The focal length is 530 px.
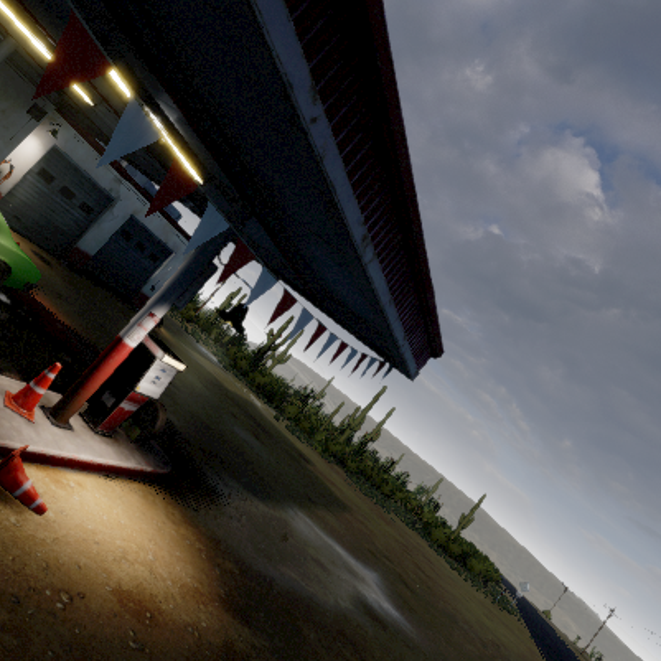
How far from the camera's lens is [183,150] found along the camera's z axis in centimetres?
779

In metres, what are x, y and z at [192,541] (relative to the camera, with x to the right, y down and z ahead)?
(-1.98, 2.90, 7.47)

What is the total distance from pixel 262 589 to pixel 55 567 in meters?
3.98

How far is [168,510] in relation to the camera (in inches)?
308

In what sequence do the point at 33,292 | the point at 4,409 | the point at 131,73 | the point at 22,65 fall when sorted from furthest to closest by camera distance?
the point at 22,65, the point at 33,292, the point at 131,73, the point at 4,409

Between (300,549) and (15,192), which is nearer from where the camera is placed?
(300,549)

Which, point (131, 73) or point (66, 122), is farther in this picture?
point (66, 122)

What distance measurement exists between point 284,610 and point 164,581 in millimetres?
2663

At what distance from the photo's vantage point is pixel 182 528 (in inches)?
300

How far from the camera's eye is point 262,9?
8.40 feet

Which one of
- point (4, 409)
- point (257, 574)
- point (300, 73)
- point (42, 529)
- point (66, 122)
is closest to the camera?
point (300, 73)

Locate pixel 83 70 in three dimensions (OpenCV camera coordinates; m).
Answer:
(-1.20, -1.26, 2.34)

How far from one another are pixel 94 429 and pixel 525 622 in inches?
1938

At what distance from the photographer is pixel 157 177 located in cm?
1268

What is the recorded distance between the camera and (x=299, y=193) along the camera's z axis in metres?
5.84

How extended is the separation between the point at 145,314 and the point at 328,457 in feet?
113

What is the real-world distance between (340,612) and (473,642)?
10.8m

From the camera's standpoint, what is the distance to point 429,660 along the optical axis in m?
11.9

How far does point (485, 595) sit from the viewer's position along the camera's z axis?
127 feet

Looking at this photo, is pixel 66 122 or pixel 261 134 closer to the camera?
pixel 261 134

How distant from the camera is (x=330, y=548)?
13871 millimetres

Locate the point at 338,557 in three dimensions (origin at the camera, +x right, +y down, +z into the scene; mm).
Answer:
(100, 5550, 13633)

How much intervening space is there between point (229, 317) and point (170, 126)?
10.3ft
